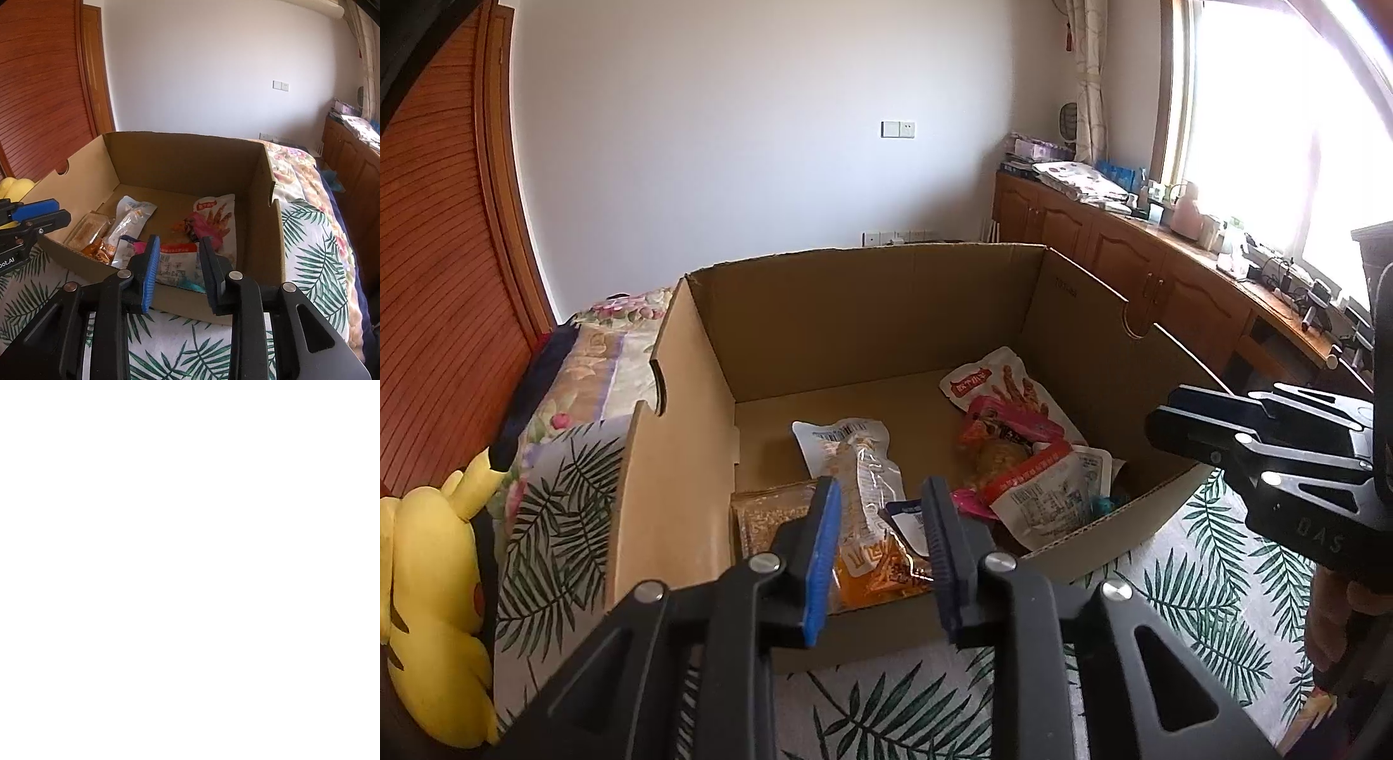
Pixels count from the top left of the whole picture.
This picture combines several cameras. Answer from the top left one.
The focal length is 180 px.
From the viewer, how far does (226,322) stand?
15.4 cm

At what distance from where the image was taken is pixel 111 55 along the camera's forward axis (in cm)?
155.5

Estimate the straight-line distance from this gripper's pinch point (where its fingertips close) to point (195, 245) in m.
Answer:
0.082

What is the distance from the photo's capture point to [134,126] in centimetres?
212.5

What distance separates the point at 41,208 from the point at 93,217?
0.455ft

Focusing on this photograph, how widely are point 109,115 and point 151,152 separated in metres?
2.072

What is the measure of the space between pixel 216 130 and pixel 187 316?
1.968 meters

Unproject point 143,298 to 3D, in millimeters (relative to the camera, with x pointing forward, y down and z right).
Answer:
(64, 46, -19)

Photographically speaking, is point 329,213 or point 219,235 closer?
point 219,235

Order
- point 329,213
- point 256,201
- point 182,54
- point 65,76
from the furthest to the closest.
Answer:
point 182,54, point 65,76, point 329,213, point 256,201

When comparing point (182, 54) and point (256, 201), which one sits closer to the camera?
point (256, 201)

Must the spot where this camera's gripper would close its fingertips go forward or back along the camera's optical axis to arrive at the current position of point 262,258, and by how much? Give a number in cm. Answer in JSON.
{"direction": "forward", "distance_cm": 2.5}

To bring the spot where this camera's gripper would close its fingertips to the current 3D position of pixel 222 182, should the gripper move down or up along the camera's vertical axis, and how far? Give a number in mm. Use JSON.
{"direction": "up", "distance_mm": 53}

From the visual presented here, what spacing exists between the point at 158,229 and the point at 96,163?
6.91 inches

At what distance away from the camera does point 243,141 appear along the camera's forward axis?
266mm

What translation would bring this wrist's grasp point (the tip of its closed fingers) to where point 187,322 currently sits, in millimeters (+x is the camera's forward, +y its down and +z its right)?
(43, 117, 6)

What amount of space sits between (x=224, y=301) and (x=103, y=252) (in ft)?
0.675

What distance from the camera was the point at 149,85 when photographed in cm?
175.2

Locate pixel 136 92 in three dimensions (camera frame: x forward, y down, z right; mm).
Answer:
(1829, -1159, -614)

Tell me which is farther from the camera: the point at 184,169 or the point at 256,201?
the point at 184,169

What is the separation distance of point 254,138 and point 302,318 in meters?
2.043

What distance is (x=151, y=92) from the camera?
180.1cm

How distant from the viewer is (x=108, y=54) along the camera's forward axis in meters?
1.539

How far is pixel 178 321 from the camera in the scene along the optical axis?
17.2cm

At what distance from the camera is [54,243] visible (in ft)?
0.405

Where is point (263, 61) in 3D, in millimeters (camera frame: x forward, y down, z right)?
(1323, -1264, 743)

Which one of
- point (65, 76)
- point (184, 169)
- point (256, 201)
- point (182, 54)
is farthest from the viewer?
point (182, 54)
